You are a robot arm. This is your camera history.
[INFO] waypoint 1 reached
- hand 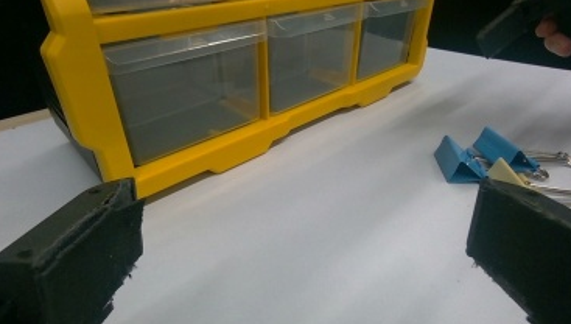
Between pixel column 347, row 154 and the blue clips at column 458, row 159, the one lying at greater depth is pixel column 347, row 154.
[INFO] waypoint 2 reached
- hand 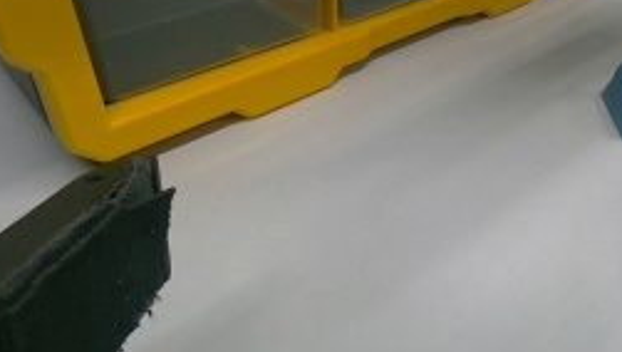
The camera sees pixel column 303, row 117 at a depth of 264mm.
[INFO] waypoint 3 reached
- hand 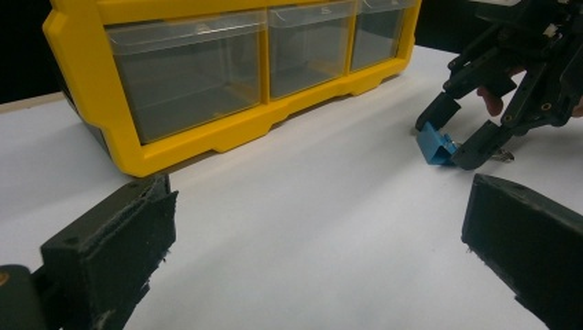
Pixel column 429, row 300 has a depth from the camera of 154mm.
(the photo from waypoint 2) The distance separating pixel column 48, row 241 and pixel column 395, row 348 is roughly 120mm.
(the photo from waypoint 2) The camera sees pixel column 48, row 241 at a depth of 69mm.
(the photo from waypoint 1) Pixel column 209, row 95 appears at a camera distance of 248mm.
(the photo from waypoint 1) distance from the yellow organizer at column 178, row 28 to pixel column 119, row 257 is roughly 166mm
